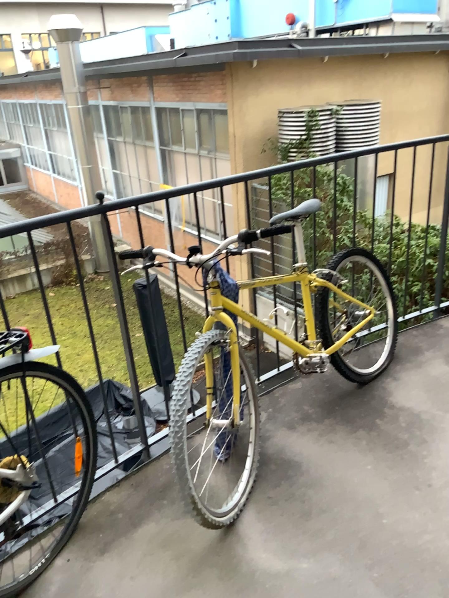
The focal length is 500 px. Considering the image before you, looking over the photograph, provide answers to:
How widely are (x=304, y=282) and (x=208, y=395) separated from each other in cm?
64

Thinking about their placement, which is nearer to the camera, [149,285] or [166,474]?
[149,285]

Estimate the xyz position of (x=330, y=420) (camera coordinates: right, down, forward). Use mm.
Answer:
(447, 539, 2088)

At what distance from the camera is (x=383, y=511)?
64.9 inches

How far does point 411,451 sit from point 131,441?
3.52 ft

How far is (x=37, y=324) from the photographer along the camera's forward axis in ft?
6.15

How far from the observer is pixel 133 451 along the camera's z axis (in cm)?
189

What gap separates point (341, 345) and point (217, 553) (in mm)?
976

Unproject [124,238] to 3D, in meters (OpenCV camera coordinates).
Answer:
(-0.34, -0.18, 1.69)

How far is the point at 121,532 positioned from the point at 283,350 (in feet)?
3.41

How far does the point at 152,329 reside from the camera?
5.81 ft

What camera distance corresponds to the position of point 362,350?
2.47m

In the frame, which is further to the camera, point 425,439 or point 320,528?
point 425,439

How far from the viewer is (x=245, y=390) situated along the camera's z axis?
1.88 metres

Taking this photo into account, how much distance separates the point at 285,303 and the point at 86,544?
4.05 feet

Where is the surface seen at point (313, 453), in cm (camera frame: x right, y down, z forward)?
(35, 62, 191)

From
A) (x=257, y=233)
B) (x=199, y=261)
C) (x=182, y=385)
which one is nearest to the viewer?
(x=182, y=385)

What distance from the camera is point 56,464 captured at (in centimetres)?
151

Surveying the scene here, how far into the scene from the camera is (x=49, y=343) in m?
1.55

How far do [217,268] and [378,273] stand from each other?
1.08m

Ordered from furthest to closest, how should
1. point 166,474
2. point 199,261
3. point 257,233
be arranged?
point 166,474 > point 199,261 > point 257,233

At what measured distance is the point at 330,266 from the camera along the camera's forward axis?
2301 millimetres

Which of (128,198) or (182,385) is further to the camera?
(128,198)
